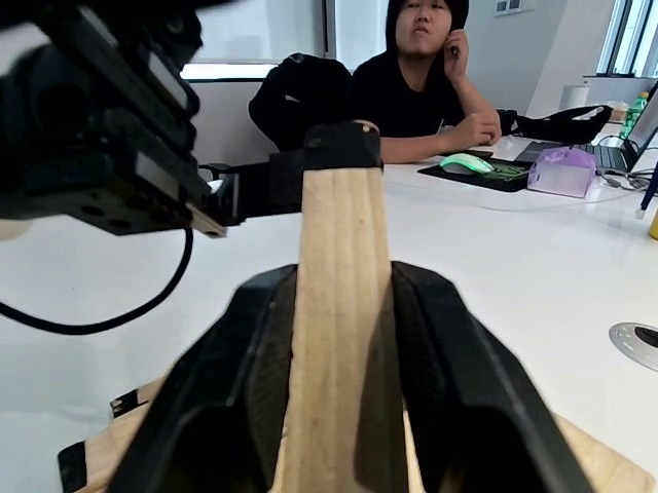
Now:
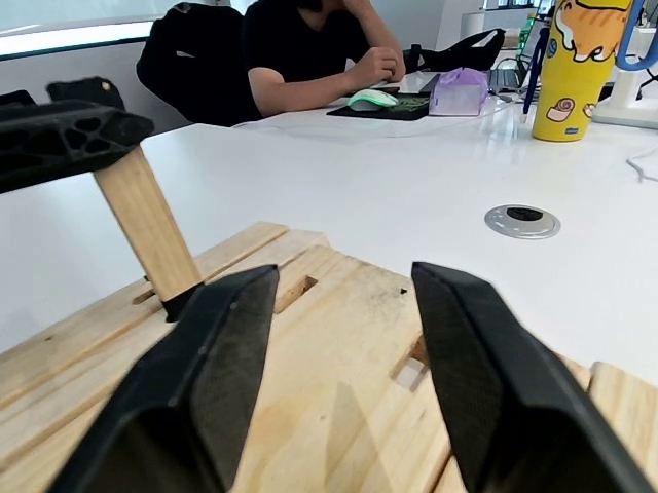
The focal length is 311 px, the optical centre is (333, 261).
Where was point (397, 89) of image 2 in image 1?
[490, 154]
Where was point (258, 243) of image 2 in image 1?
hidden
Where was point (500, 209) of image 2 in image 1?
[626, 326]
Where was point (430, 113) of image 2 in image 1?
[529, 187]
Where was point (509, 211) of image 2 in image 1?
[637, 331]
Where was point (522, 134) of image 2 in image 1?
[638, 230]
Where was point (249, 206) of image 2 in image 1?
hidden
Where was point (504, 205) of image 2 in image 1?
[631, 323]
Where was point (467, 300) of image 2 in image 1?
on the gripper
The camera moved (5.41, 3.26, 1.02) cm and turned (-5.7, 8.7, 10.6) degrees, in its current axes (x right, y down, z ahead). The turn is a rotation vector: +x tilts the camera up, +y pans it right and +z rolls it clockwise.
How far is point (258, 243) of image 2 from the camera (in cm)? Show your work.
Match in image 1: hidden, so can't triangulate
Depth by eye ≈ 24.9 cm
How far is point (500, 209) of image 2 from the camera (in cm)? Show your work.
Match in image 1: (626, 326)
Lens distortion: small
With the camera's turn undone = (626, 326) rotated by (5.7, -8.7, -10.6) degrees = (549, 245)
Parallax in x = 549 − 500 = 49 px
Pixels from centre = 549 − 333 = 216 px
Depth = (focal length × move right − pixels from centre × move ahead) / parallax = (311 × 5.41 − 216 × 1.02) / 49 = (1682.51 − 220.32) / 49 = 1462.19 / 49 = 29.8 cm
